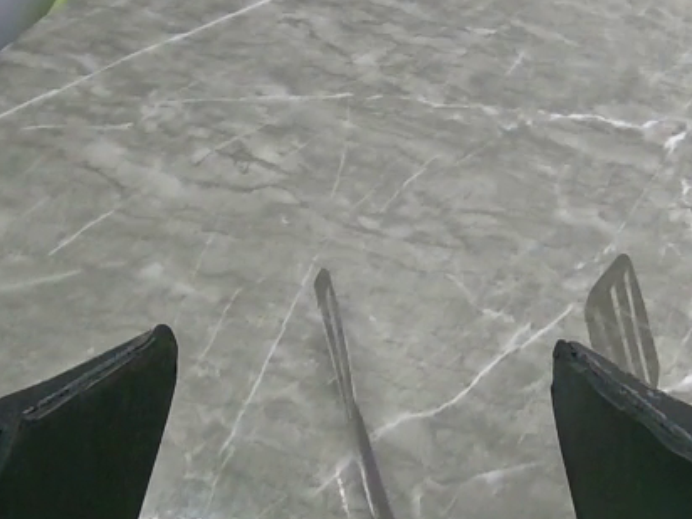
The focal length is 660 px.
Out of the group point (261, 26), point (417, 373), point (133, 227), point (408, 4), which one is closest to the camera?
point (417, 373)

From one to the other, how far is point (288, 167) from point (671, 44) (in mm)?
258

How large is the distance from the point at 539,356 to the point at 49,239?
200 millimetres

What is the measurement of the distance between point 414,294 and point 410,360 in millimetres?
30

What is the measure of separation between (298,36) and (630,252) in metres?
0.204

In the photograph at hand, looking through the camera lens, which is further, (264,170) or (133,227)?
(264,170)

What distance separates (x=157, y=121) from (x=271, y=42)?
0.264 ft

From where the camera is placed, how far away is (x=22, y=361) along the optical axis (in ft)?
0.773

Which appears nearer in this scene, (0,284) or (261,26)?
(0,284)

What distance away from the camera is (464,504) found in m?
0.220

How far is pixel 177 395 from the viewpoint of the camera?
23.4cm

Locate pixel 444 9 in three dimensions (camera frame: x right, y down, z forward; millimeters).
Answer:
(58, -146, 383)

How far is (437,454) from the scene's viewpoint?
9.04 inches

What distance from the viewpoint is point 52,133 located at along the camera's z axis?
299 millimetres

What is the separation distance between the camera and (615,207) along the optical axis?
1.009 ft

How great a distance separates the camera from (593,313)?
271 millimetres

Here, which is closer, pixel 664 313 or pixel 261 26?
pixel 664 313

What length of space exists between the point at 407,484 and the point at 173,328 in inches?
4.04

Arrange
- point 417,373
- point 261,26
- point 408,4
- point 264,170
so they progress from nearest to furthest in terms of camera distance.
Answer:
point 417,373
point 264,170
point 261,26
point 408,4

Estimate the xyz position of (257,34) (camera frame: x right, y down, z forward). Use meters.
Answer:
(-0.046, -0.119, 0.352)

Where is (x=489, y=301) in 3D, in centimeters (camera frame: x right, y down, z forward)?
(6.0, 1.7, 27.0)

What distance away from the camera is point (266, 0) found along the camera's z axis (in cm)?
37.0

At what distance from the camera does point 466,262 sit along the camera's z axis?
280mm
